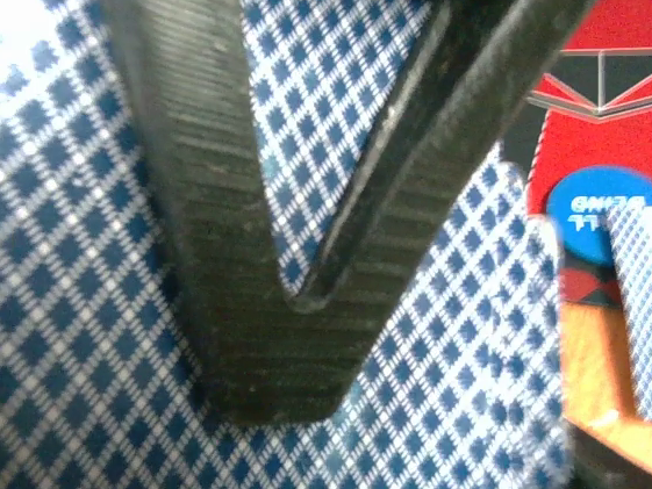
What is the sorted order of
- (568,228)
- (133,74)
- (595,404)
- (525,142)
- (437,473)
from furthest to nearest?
(525,142), (568,228), (595,404), (437,473), (133,74)

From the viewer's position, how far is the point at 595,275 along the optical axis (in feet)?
0.61

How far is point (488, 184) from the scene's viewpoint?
0.209ft

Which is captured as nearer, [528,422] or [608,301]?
[528,422]

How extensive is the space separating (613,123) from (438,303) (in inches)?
8.21

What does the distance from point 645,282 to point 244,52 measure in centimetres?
19.0

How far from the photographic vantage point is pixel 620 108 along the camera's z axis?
222mm

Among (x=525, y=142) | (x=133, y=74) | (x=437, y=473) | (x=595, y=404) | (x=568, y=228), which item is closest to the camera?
(x=133, y=74)

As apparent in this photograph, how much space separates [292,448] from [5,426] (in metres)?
0.03

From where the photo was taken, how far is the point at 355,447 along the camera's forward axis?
60 millimetres

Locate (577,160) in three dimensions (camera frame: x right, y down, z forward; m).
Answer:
(0.118, -0.039, 0.213)

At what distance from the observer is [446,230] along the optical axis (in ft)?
0.21

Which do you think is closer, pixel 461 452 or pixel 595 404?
pixel 461 452

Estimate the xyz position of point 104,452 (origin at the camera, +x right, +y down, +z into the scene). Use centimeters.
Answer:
(-2.4, 2.3, 4.9)

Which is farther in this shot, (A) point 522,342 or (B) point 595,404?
(B) point 595,404

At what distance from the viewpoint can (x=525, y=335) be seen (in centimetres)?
6.4

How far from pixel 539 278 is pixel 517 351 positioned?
1.1 centimetres

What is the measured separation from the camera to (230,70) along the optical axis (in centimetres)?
4.2

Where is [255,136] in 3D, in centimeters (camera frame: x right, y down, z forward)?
(-0.7, -1.1, 4.5)

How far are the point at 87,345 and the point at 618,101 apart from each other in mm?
258

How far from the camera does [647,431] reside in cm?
16.0

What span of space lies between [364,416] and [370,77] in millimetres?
45

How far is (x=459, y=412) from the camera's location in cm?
6.3
